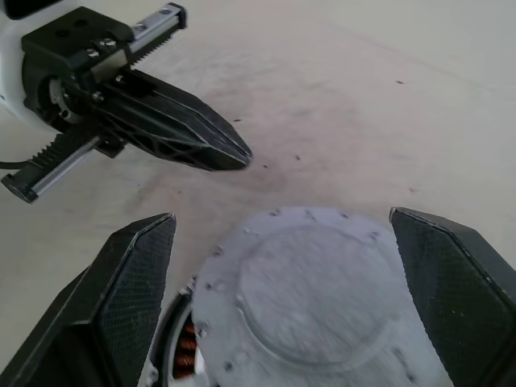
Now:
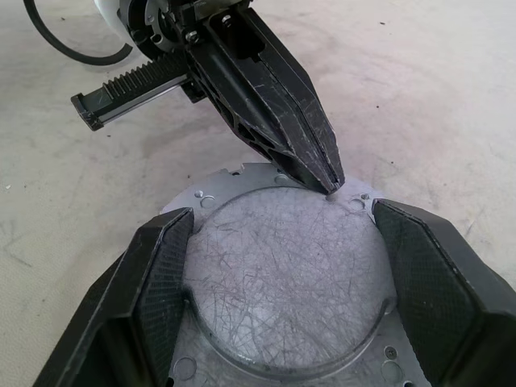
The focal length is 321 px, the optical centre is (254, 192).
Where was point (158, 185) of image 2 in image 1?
hidden
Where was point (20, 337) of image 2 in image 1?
out of view
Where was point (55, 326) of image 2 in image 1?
out of view
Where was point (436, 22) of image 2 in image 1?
[458, 73]
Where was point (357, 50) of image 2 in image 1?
[385, 119]
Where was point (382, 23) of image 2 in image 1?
[403, 84]
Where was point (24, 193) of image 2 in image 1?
hidden
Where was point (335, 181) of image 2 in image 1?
moved
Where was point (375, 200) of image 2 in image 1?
on the gripper
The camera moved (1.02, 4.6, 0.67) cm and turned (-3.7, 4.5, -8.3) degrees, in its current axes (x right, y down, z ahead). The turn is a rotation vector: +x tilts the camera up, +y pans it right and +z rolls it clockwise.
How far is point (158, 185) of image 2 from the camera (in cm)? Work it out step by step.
In image 1: hidden, so can't triangulate
Estimated depth ≈ 15.3 cm
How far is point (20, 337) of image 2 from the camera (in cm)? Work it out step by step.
In image 1: out of view, so can't triangulate
Estimated depth ≈ 11.1 cm
